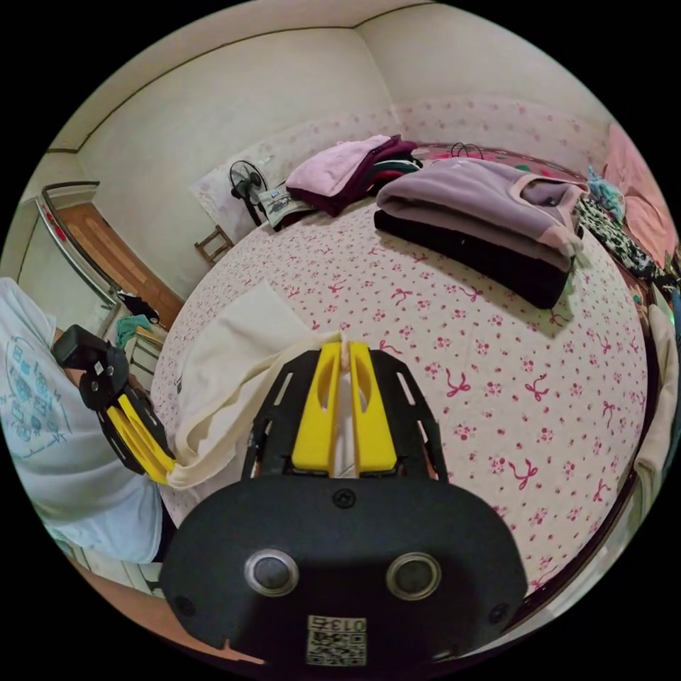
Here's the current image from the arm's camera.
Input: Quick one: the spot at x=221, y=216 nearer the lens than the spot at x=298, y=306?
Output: no
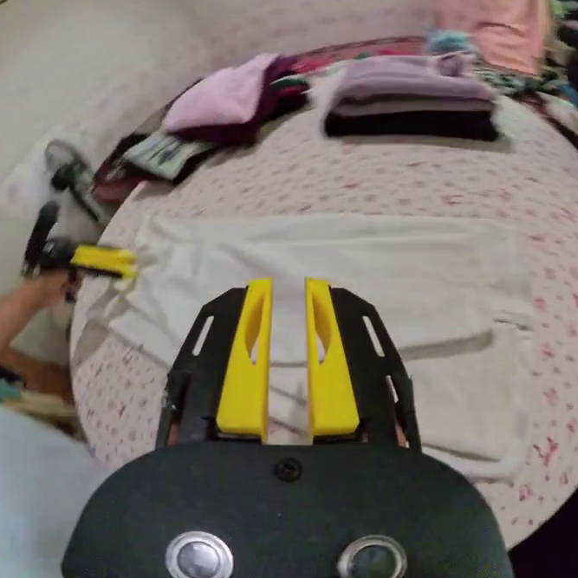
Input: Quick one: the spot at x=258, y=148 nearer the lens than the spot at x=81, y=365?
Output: no
